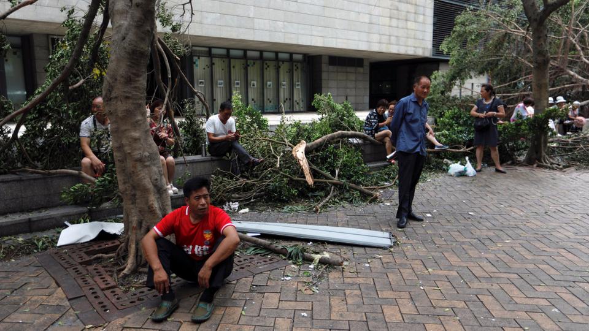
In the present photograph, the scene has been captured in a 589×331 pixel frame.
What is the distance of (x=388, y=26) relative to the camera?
21.2 meters

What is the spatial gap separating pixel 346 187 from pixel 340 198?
0.70 ft

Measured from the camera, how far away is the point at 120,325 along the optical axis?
322 cm

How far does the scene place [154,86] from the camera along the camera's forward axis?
24.9ft

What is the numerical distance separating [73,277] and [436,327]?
316cm

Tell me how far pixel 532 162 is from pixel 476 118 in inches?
82.1

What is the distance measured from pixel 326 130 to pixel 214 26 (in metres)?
9.29

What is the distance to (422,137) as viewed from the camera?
584cm

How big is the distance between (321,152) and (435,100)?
292 inches

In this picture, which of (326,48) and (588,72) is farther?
(326,48)

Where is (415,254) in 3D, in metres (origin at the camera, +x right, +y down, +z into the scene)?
(1.31, 0.96, 4.74)

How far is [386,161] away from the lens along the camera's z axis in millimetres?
9539

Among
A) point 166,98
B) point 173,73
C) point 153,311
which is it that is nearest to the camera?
point 153,311

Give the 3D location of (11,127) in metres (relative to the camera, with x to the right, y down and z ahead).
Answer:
(-3.88, -0.52, 6.01)

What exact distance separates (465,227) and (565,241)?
3.61 feet

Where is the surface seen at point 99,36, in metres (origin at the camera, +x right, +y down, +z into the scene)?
(-2.23, -1.47, 5.00)

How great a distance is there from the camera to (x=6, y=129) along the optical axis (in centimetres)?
563

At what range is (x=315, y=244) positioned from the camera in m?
4.98

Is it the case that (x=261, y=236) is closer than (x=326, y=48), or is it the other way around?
(x=261, y=236)

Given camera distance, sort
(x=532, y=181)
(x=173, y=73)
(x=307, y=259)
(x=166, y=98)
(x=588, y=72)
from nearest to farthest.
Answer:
1. (x=307, y=259)
2. (x=166, y=98)
3. (x=173, y=73)
4. (x=532, y=181)
5. (x=588, y=72)

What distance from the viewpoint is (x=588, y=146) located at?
10922 mm

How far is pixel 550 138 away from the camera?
1135cm
